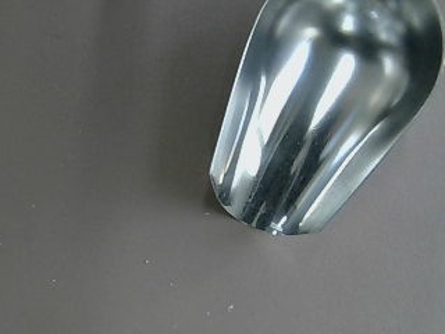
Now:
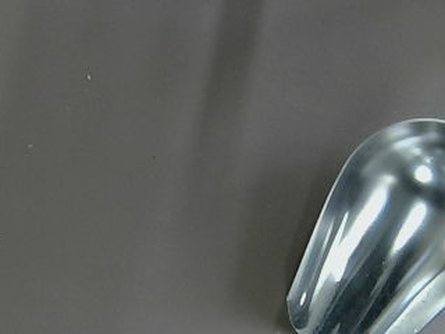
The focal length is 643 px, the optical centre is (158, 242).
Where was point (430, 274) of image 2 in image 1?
[361, 131]
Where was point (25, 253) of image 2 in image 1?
out of view
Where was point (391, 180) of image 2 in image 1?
[312, 33]
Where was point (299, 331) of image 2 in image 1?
[228, 209]
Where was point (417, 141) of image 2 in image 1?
out of view
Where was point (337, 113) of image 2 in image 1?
out of view
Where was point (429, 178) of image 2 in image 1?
[354, 27]
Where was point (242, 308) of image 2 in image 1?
[167, 191]
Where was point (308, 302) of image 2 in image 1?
[233, 176]
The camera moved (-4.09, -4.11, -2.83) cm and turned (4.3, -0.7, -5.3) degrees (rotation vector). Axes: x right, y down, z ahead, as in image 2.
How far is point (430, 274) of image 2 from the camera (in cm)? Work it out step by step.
Same point in image 1: (361, 131)
Lens distortion: small
Corrected for the turn = (361, 131) rotated by (-4.3, 0.7, 5.3) degrees = (375, 199)
Shift in y = 199 - 274 = -75 px
Pixels from centre = 199 - 242 = -43 px
Depth = (focal length * move down - pixels from centre * move ahead) / shift = (643 * (-4.11) - (-43) * (-2.83)) / (-75) = (-2642.73 - 121.69) / (-75) = -2764.42 / (-75) = 36.9 cm
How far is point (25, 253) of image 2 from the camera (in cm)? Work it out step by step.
Same point in image 1: out of view, so can't triangulate
Depth by eye ≈ 39.9 cm
